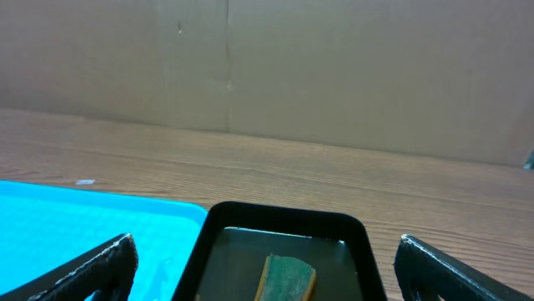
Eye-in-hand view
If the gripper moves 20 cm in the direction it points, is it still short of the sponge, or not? No
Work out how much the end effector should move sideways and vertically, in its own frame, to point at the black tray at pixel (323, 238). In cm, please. 7.4 cm to the right / 17.7 cm down
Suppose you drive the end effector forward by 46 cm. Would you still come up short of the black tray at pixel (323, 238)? No
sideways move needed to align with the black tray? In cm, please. 7.4 cm to the right
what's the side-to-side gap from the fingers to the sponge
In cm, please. 2.3 cm to the right
